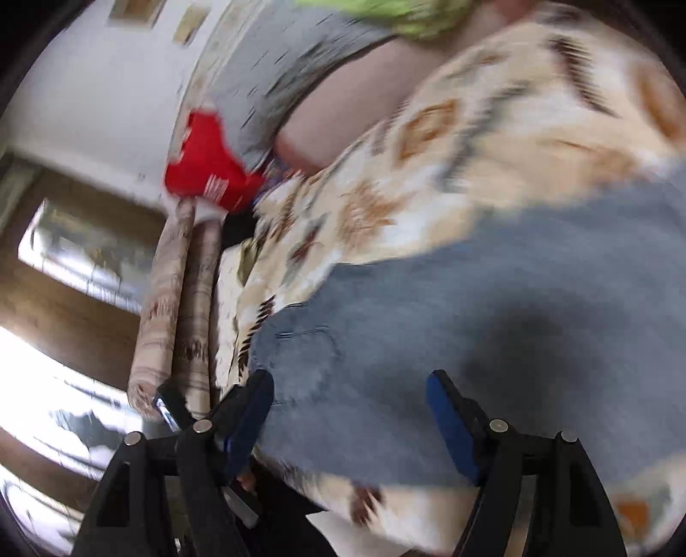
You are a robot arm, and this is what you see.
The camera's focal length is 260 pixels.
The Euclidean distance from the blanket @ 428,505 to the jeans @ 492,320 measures 154 millimetres.
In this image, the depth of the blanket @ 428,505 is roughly 155 millimetres.
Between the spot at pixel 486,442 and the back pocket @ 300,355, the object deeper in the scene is the back pocket @ 300,355.
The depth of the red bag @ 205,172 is 661 millimetres.
